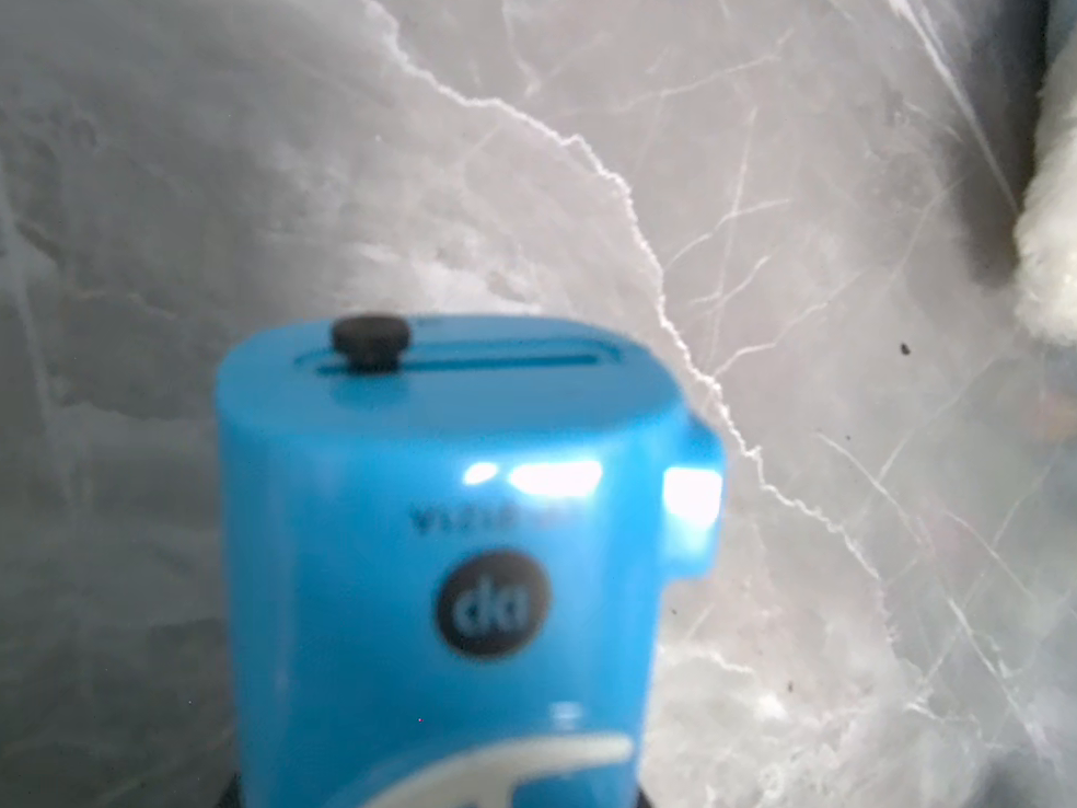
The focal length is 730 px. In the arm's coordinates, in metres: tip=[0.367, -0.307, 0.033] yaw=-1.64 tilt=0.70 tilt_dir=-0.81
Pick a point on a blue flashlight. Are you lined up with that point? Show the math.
Blue flashlight: at (451, 601)
Going straight down, the gripper lands at: (384, 710)
Offset right in the image ≈ -0.021 m (measured parallel to the ground, though from here the point appears right of the landing spot)
Offset up in the image ≈ 0.032 m
Image right, in the arm's axes = (cos(yaw), sin(yaw)) = (cos(-1.64), sin(-1.64)) = (-0.069, -0.998)
Image up, in the arm's axes = (-sin(yaw), cos(yaw)) = (0.998, -0.069)
Move = offset right · image right + offset up · image up = -0.021 · (-0.069, -0.998) + 0.032 · (0.998, -0.069) = (0.033, 0.019) m
New position = tip + move = (0.367, -0.307) + (0.033, 0.019) = (0.400, -0.288) m
Length of the move = √(0.033² + 0.019²) = 0.038 m
Lined up (within 0.02 m)? 0.038 ≥ 0.02, so no
